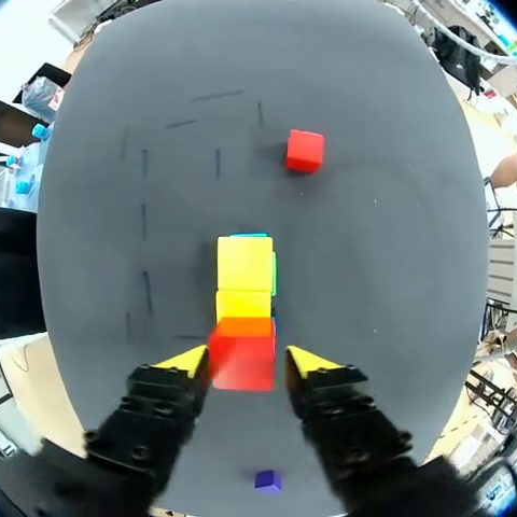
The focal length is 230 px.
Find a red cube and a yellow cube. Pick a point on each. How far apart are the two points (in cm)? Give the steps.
Red cube: at (306, 145), depth ≈ 17.4 cm
Yellow cube: at (243, 257), depth ≈ 12.5 cm
Offset across the image ≈ 11.3 cm
Depth offset = 17.4 - 12.5 = 4.9 cm
Total distance = √(offset across the image² + depth offset²) = √(11.3² + 4.9²) = 12.3 cm
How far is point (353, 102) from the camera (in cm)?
19.3
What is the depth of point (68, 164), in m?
0.23
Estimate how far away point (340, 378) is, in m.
0.07
